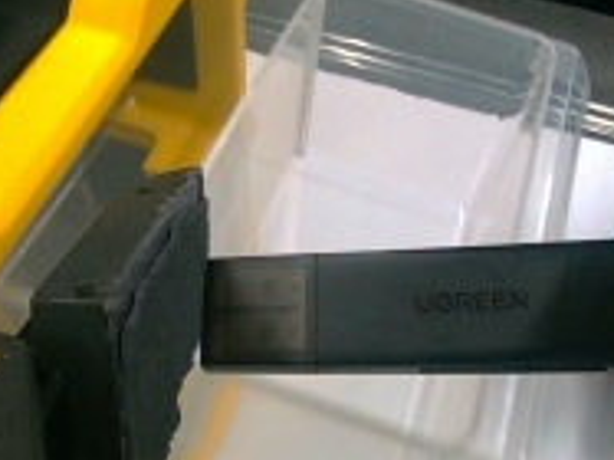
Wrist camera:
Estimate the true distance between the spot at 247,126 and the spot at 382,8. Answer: ~5.7 cm
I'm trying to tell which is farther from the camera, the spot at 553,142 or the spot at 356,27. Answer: Looks like the spot at 356,27.
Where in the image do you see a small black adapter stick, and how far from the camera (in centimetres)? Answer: 425,307, 9.1 cm
